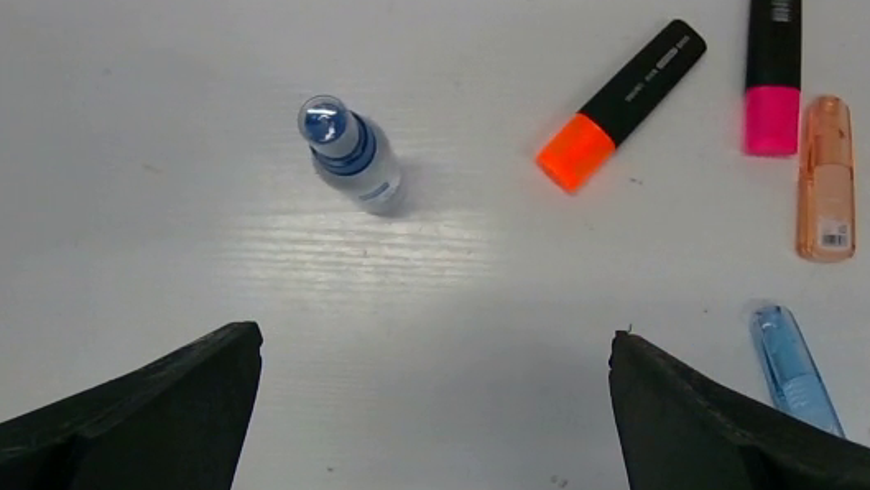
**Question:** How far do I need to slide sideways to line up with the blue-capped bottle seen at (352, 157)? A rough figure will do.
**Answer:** Left 3 centimetres.

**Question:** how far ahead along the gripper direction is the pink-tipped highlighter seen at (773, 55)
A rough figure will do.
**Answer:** 21 centimetres.

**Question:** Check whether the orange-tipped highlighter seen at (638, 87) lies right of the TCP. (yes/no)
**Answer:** Yes.

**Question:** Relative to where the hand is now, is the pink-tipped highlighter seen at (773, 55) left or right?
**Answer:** Right.

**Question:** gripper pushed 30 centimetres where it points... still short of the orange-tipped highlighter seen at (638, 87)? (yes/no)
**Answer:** No.

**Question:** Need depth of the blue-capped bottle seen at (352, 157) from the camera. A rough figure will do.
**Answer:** 23 centimetres.

